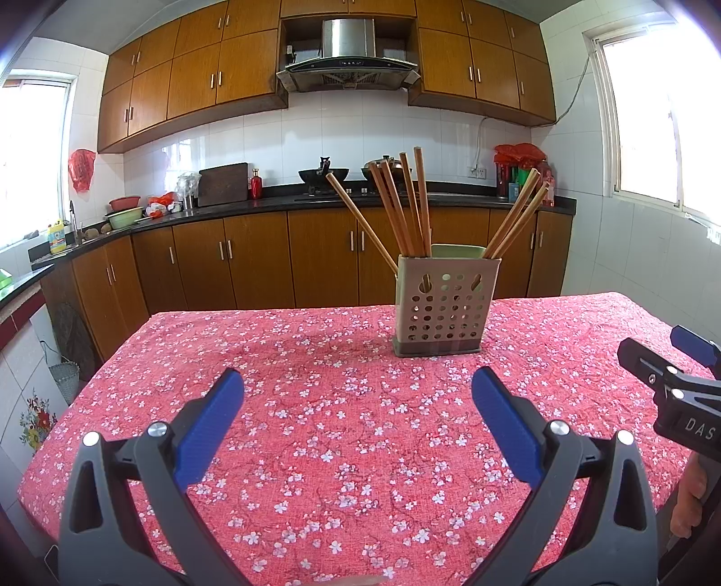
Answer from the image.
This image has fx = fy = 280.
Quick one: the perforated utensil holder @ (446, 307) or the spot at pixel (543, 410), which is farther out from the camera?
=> perforated utensil holder @ (446, 307)
